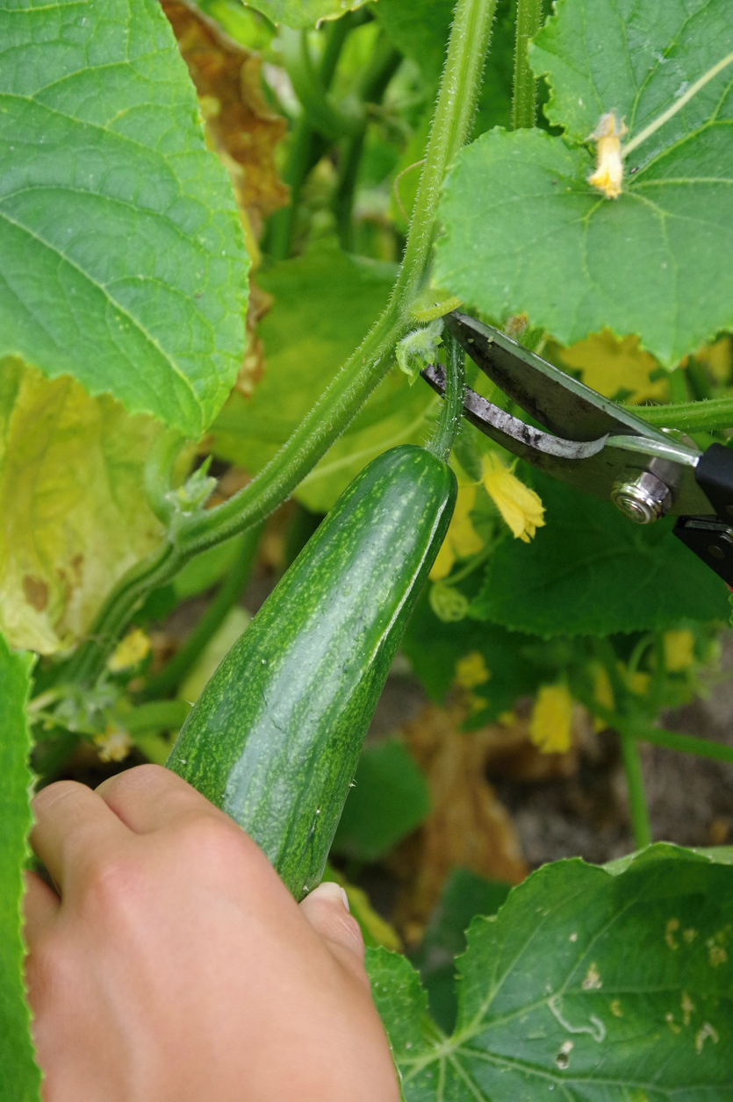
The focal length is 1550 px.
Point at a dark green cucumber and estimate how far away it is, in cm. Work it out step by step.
Position in the image: (316, 666)
Endpoints: (244, 827), (416, 447)
Span in the image = √((416 - 244)² + (827 - 447)²) = 417 px
Actual span ≈ 10.9 cm
Depth = focal length × actual span / span in the image = 1550 × 10.9 / 417 = 40.5 cm
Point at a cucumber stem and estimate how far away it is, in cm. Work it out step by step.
Position in the image: (449, 400)
Endpoints: (443, 461), (454, 337)
Span in the image = √((454 - 443)² + (461 - 337)²) = 124 px
Actual span ≈ 3.3 cm
Depth = focal length × actual span / span in the image = 1550 × 3.3 / 124 = 41.2 cm
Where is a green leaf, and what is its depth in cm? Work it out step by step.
Position in the image: (311, 362)
Endpoints: (309, 508), (335, 248)
Span in the image = √((335 - 309)² + (508 - 248)²) = 261 px
Actual span ≈ 9.9 cm
Depth = focal length × actual span / span in the image = 1550 × 9.9 / 261 = 58.8 cm
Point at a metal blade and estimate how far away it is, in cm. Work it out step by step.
Position in the image: (585, 454)
Endpoints: (422, 377), (707, 498)
Span in the image = √((707 - 422)² + (498 - 377)²) = 310 px
Actual span ≈ 8.1 cm
Depth = focal length × actual span / span in the image = 1550 × 8.1 / 310 = 40.5 cm
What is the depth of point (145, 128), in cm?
39.3
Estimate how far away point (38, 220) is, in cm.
38.4
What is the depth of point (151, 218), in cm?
39.0
